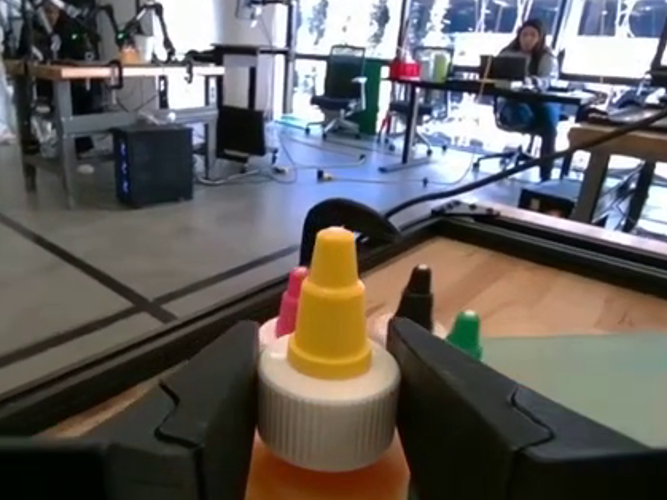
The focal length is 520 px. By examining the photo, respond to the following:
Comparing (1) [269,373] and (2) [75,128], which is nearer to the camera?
(1) [269,373]

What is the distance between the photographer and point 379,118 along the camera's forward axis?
4.975m

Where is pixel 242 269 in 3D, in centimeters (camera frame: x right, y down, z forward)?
(-42.6, 9.3, 237.0)

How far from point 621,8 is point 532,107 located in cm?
101.7

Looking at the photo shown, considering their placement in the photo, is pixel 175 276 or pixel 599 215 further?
pixel 175 276

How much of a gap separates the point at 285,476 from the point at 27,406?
0.714 feet

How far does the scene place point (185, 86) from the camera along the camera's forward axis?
3671 millimetres

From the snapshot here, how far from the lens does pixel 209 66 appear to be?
11.495ft

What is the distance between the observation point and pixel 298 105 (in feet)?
17.398

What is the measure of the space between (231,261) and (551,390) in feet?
7.388

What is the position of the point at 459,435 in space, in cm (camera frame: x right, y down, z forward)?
(1.7, 2.6, 7.4)

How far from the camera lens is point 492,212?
24.43 inches

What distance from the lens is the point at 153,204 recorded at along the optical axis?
3.167 metres

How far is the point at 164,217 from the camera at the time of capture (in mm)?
2950

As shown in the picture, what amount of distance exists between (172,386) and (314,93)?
537.8cm

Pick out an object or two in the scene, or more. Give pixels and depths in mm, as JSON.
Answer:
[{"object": "white collar", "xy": [323, 419], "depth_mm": 85}, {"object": "person", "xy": [529, 45], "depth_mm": 3877}]

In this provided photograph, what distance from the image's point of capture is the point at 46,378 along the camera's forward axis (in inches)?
10.46

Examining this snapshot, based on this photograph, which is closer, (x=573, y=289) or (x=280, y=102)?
(x=573, y=289)
